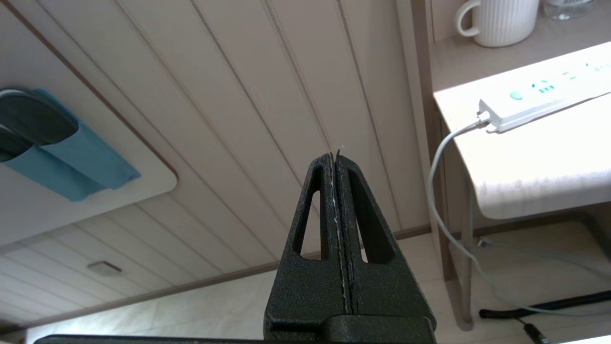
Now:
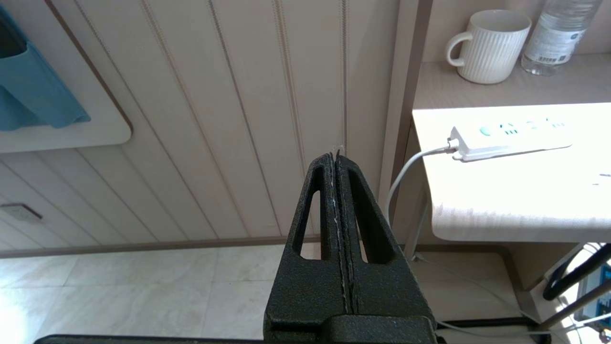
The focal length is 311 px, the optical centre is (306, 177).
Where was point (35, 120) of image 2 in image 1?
[97, 186]
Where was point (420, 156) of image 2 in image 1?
[450, 138]
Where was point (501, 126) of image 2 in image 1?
[533, 85]
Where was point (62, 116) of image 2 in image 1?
[117, 178]
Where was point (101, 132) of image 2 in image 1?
[151, 184]
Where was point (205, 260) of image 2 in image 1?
[268, 283]
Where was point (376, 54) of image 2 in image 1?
[385, 47]
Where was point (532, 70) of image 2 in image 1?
[560, 16]
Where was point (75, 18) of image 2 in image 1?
[110, 91]
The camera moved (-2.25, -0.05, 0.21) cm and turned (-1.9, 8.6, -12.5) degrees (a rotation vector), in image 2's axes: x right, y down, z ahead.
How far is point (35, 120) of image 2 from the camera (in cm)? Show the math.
Match in image 1: (97, 186)
Lens distortion: small
Without the rotation = (97, 186) rotated by (1.9, -8.6, 12.5) degrees = (26, 119)
Shift in x = 26 - 35 = -9 px, too small to triangulate
Depth: about 73.5 cm
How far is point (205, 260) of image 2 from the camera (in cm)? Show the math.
Match in image 1: (268, 283)
Lens distortion: small
Without the rotation = (268, 283) rotated by (1.9, -8.6, 12.5) degrees = (199, 259)
Shift in x = 199 - 205 = -6 px, too small to triangulate
Depth: about 115.5 cm
